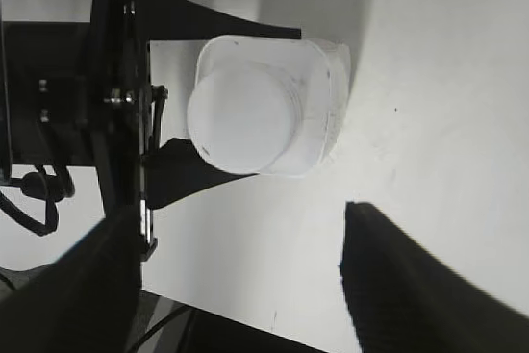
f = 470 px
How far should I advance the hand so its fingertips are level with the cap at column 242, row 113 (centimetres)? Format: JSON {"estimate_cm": 5.9}
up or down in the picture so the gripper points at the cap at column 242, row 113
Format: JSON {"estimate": "up"}
